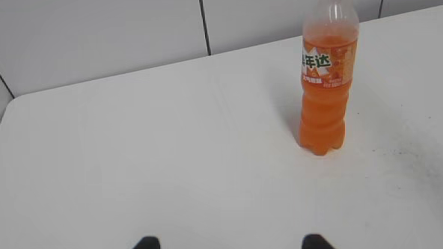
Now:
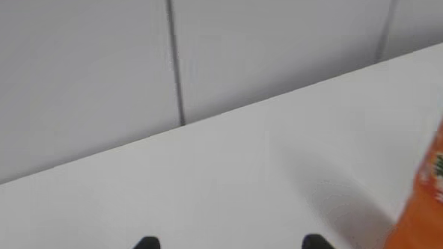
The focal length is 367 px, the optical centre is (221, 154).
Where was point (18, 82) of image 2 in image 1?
[105, 14]
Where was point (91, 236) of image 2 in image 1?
[137, 109]
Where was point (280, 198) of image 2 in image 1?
[255, 100]
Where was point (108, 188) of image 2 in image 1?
[152, 87]
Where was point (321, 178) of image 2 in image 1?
[287, 91]
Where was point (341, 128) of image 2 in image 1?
hidden
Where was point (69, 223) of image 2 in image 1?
[127, 102]
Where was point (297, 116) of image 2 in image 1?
[289, 54]
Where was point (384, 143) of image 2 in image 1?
hidden
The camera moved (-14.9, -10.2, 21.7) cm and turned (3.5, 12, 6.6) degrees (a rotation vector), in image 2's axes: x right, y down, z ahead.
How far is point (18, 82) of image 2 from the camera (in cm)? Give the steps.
Same point in image 1: (105, 14)
Lens distortion: small
With the camera's turn undone = (105, 14) rotated by (-3.5, -12, -6.6) degrees = (1, 47)
Disparity in y = 47 - 82 = -35 px
Pixels from centre = 47 - 154 = -107 px
Depth = (focal length * move down - pixels from centre * move ahead) / disparity = (367 * (-10.2) - (-107) * 21.7) / (-35) = (-3743.4 - (-2321.9)) / (-35) = -1421.5 / (-35) = 40.6 cm
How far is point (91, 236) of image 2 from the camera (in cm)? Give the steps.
Same point in image 1: (137, 109)
Lens distortion: small
With the camera's turn undone = (137, 109) rotated by (-3.5, -12, -6.6) degrees = (48, 144)
Disparity in y = 144 - 236 = -92 px
Pixels from centre = 144 - 154 = -10 px
Depth = (focal length * move down - pixels from centre * move ahead) / disparity = (367 * (-10.2) - (-10) * 21.7) / (-92) = (-3743.4 - (-217)) / (-92) = -3526.4 / (-92) = 38.3 cm
